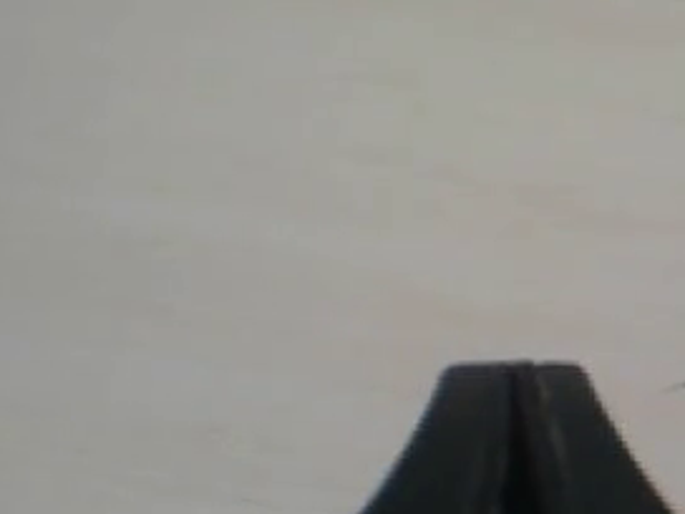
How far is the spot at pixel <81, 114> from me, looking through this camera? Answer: 50.3 cm.
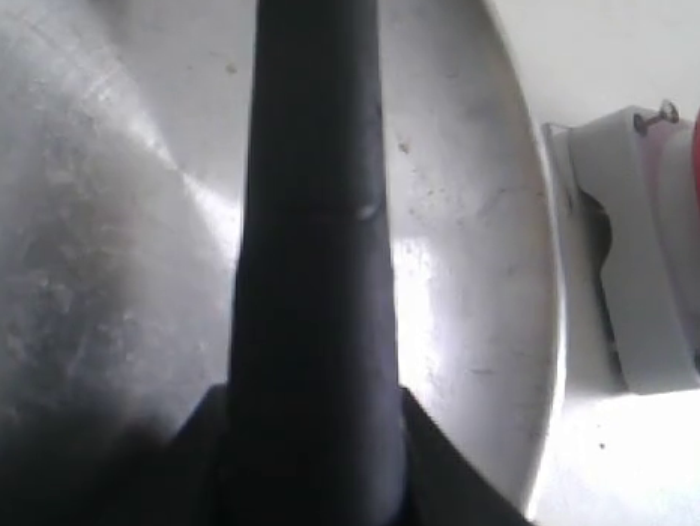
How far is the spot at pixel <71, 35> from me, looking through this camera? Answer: 13.0 cm.
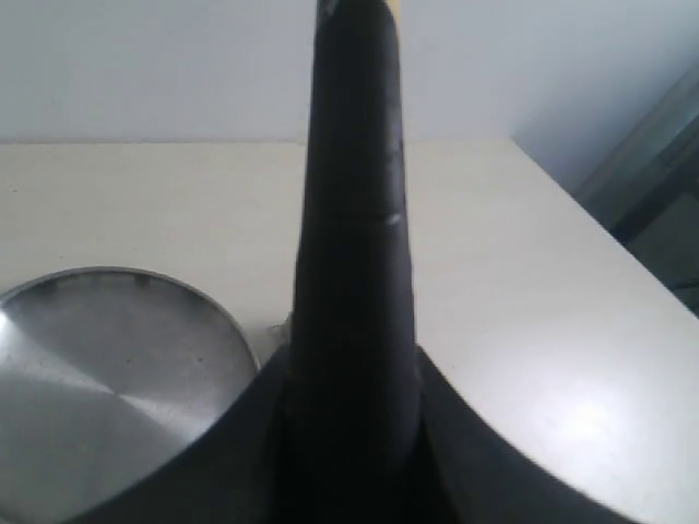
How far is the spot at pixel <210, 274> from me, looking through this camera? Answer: 48.7 cm.
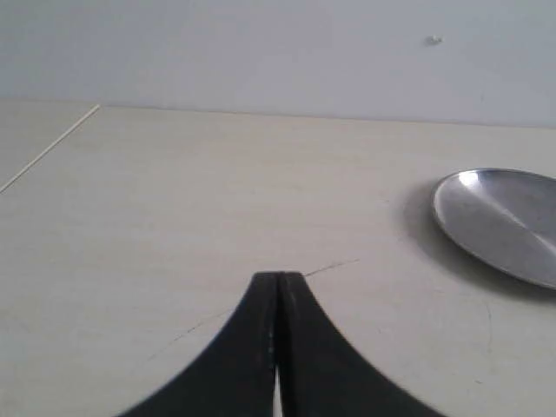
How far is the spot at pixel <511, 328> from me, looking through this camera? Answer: 33.7 cm.
